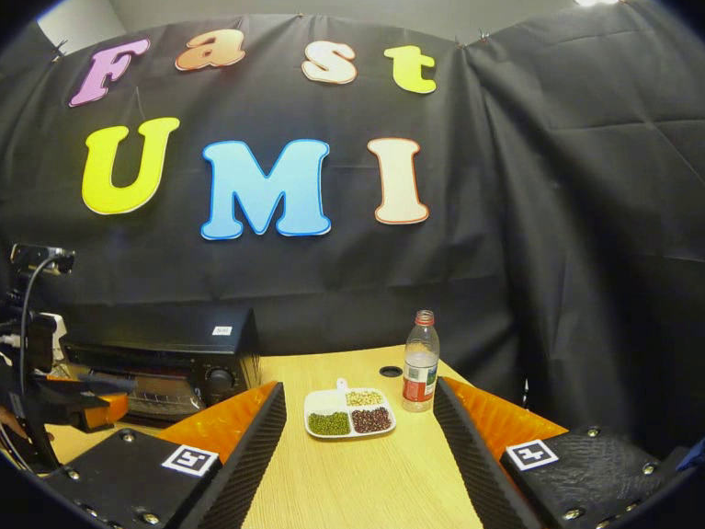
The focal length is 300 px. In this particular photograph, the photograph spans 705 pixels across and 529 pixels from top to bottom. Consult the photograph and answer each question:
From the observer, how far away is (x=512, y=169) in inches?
30.62

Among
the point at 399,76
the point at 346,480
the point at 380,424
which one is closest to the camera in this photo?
the point at 346,480

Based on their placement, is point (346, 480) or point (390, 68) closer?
point (346, 480)

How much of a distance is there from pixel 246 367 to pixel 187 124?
714mm

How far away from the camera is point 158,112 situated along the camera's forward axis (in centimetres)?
60.1

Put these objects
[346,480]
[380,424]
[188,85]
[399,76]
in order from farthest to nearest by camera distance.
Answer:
1. [399,76]
2. [188,85]
3. [380,424]
4. [346,480]

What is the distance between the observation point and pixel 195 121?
0.635 metres

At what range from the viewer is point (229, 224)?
2.243 ft

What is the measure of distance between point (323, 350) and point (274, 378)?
190 millimetres

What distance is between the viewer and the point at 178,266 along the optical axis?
0.668 m

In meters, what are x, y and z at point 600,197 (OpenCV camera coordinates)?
(0.649, -0.198, 0.549)

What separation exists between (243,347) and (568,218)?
855 mm

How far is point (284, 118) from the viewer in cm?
69.4

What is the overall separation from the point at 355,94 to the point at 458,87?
0.415 metres

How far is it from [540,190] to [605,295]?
390mm

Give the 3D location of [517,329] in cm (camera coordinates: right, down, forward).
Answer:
(52.7, 23.9, 82.1)

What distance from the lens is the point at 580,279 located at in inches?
24.69

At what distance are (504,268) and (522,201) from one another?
0.250 metres

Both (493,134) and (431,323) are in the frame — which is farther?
(493,134)

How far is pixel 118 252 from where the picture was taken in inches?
24.43

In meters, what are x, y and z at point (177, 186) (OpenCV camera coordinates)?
(-0.454, -0.229, 0.645)

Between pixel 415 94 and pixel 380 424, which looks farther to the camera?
pixel 415 94

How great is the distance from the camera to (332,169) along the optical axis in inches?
28.83
